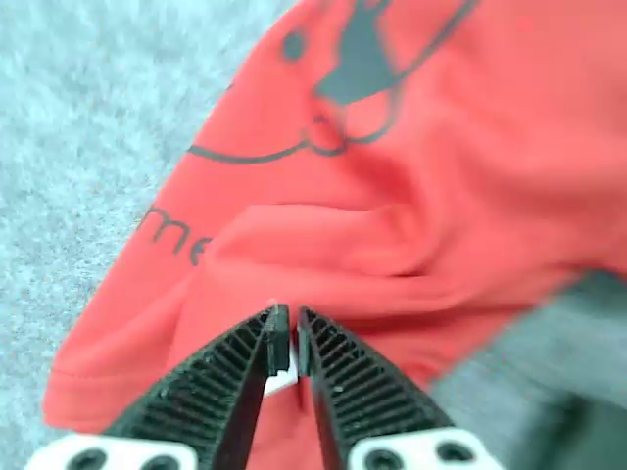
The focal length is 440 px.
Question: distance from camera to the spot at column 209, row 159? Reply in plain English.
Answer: The depth of the spot at column 209, row 159 is 15.5 cm.

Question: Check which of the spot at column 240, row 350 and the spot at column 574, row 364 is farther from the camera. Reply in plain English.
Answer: Between the spot at column 240, row 350 and the spot at column 574, row 364, the greater distance from the camera belongs to the spot at column 574, row 364.

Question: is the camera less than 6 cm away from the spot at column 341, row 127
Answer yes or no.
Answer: No

